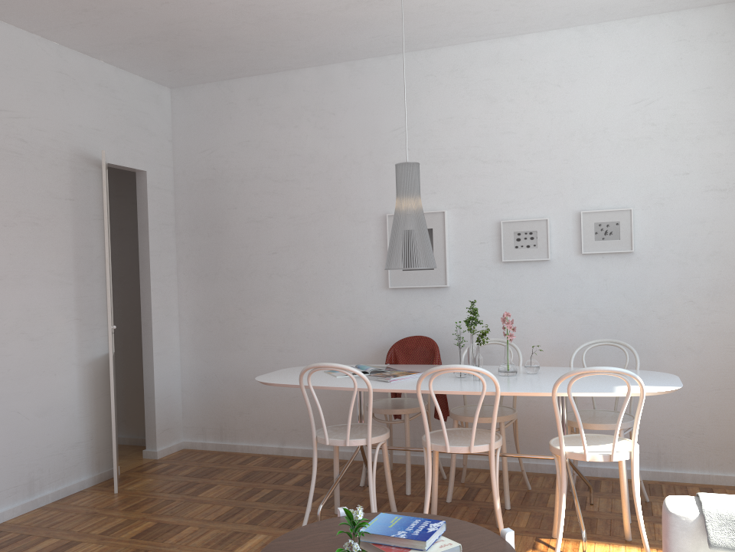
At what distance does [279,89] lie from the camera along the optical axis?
516 centimetres

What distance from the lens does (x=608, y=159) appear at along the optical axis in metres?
4.34

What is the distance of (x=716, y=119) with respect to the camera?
4124mm

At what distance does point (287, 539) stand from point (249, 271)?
3.70 m

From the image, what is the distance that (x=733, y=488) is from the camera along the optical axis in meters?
4.04

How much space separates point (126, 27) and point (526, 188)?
272cm

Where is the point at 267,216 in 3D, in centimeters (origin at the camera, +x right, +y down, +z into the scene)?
(-77, -45, 521)

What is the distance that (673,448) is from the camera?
422 centimetres

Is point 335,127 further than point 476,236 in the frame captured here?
Yes

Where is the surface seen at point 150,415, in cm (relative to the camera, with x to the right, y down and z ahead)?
(-167, 107, 521)

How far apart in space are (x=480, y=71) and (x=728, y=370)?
2.48 meters

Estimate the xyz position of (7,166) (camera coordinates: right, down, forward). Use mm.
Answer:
(-2124, -643, 4022)

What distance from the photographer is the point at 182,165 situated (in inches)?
216

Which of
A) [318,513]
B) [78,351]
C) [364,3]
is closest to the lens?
[318,513]

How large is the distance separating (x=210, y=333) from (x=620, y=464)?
3.30 m

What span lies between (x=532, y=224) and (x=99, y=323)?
301 cm

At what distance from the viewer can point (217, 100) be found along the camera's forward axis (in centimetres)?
536

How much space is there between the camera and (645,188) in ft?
14.0

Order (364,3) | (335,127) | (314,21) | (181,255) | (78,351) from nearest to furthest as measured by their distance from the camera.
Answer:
(364,3) → (314,21) → (78,351) → (335,127) → (181,255)

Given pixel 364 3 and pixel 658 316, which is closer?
pixel 364 3

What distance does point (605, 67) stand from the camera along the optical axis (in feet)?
14.3

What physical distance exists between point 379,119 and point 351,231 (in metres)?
0.83

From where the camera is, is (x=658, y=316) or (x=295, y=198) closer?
(x=658, y=316)
